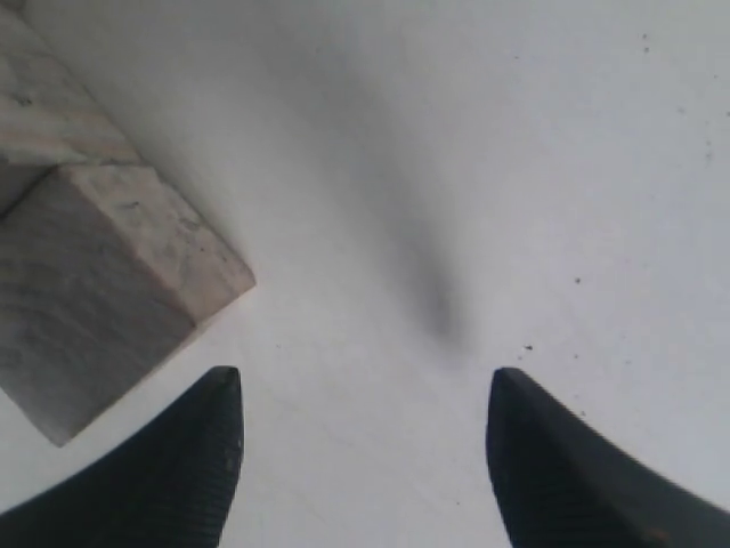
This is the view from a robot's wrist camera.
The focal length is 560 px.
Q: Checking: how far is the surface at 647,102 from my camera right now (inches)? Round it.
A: 5 in.
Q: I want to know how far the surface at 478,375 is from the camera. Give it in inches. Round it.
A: 5 in.
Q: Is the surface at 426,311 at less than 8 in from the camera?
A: Yes.
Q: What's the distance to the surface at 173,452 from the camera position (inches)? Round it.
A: 3 in.
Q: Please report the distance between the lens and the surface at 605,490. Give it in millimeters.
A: 74 mm.
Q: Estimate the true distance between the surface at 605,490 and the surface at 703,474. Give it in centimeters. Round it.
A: 8 cm.
